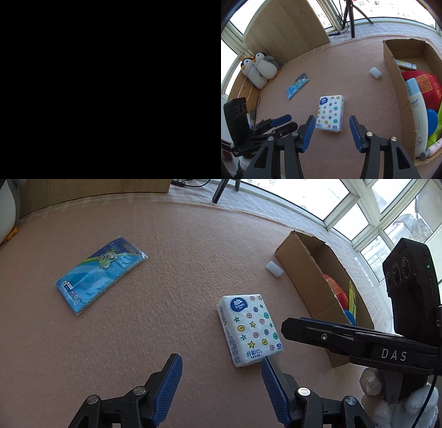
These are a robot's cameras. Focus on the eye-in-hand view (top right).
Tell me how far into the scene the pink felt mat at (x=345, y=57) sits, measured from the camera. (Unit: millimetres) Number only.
257
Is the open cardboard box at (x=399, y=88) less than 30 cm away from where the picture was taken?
Yes.
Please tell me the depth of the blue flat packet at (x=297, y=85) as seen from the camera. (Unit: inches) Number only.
11.5
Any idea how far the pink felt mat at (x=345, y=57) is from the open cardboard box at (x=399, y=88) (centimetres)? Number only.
19.1
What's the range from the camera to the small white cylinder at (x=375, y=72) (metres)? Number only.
0.182
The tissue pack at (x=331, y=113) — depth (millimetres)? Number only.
168
